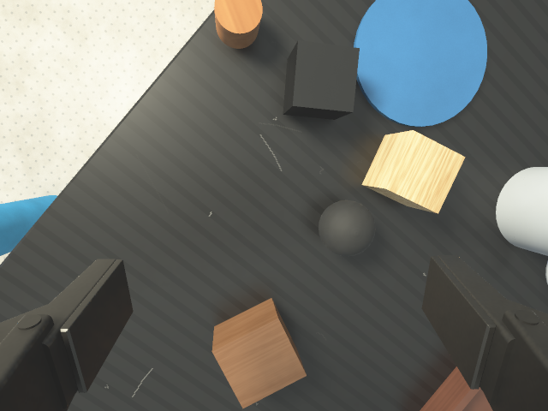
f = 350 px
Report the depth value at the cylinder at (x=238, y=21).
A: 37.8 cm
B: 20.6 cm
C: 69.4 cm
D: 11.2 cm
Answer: B
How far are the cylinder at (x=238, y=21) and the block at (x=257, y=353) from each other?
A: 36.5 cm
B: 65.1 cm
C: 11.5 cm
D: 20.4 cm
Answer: D
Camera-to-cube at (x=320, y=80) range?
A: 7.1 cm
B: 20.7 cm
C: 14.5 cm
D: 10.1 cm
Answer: B
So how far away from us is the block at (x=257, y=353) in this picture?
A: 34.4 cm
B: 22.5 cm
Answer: B
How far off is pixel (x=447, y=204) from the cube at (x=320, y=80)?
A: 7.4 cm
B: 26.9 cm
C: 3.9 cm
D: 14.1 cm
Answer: D
